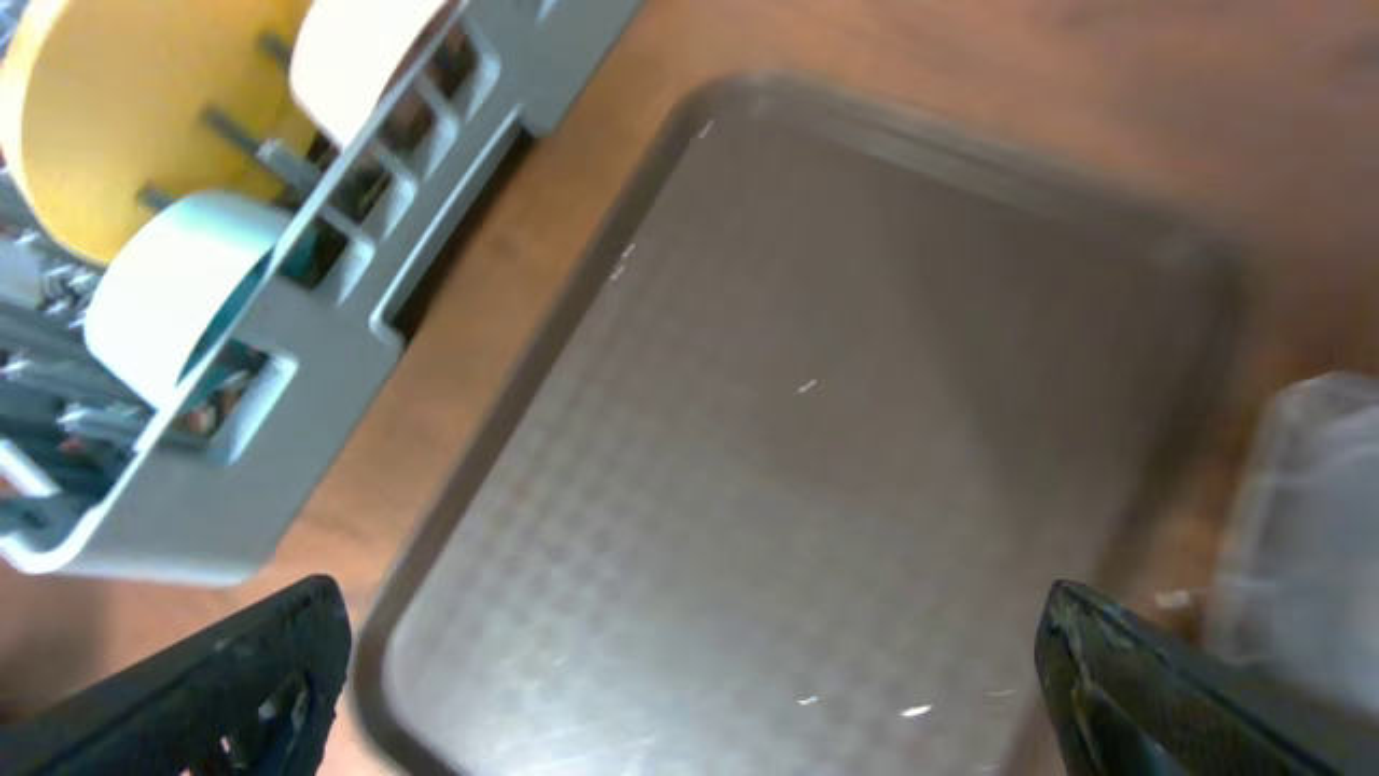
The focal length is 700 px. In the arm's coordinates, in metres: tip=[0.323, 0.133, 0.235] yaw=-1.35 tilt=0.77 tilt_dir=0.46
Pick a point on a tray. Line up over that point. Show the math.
Tray: at (845, 419)
Spot straight below the gripper: (803, 623)
Offset right in the picture ≈ 0.024 m
Offset up in the picture ≈ 0.094 m
Picture right, in the arm's axes = (cos(yaw), sin(yaw)) = (cos(-1.35), sin(-1.35)) = (0.219, -0.976)
Picture up, in the arm's axes = (-sin(yaw), cos(yaw)) = (0.976, 0.219)
Move = offset right × picture right + offset up × picture up = 0.024 × (0.219, -0.976) + 0.094 × (0.976, 0.219) = (0.097, -0.003) m
Goal = tip + move = (0.323, 0.133) + (0.097, -0.003) = (0.420, 0.130) m
Distance to move = √(0.097² + (-0.003)²) = 0.097 m
Lined up before moving (within 0.02 m)? 0.097 ≥ 0.02, so no
